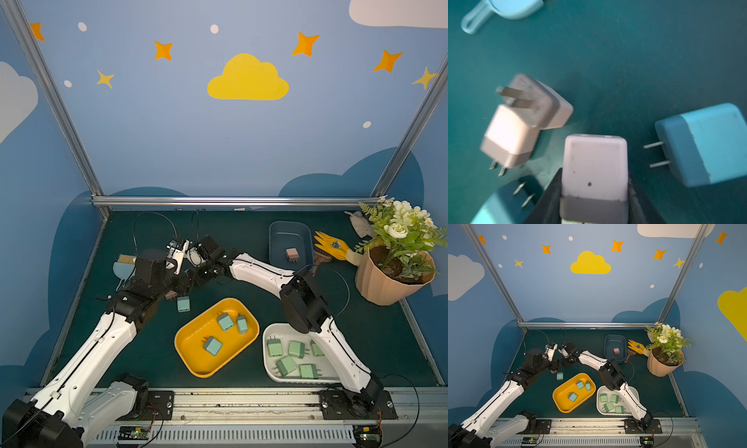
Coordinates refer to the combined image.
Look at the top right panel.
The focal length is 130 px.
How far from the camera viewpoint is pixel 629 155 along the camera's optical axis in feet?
0.376

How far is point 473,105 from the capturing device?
15.3 cm

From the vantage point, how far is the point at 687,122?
8.9cm

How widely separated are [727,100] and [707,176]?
62 millimetres

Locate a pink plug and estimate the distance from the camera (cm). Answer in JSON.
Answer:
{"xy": [594, 165], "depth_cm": 7.8}

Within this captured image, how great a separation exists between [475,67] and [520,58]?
0.245ft

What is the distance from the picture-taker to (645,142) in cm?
11.4

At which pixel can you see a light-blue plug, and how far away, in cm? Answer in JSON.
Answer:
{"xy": [712, 143], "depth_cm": 8.5}

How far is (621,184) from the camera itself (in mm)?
76

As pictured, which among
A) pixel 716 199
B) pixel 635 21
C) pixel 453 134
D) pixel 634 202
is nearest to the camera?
pixel 634 202

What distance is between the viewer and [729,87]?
10.8cm

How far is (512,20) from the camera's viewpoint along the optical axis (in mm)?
157

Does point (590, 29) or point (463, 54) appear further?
point (463, 54)

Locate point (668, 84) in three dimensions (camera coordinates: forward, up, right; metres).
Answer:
(0.115, 0.023, 0.062)

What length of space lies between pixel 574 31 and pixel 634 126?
4.61 inches

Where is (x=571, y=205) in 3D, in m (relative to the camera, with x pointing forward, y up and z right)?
(0.075, -0.051, -0.016)

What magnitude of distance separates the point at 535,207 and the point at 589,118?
76 millimetres

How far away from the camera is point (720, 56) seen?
111 mm

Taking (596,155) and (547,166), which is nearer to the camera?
(596,155)
